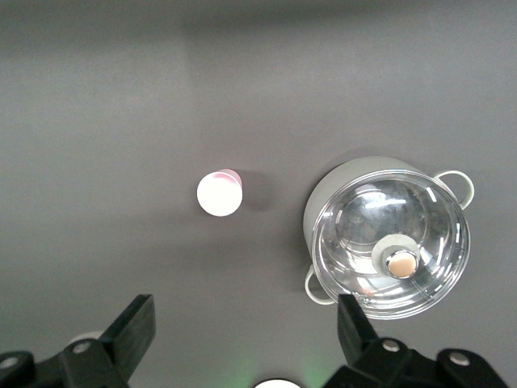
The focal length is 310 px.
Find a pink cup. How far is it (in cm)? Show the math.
Location: (218, 191)
Edges: (196, 192), (242, 192)
Apparent size = 242 - 196 = 46 px
True size ≈ 7.8 cm
Depth = focal length × true size / apparent size = 310 × 7.8 / 46 = 52.6 cm
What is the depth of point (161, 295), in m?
0.679
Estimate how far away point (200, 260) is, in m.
0.654
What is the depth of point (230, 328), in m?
0.694
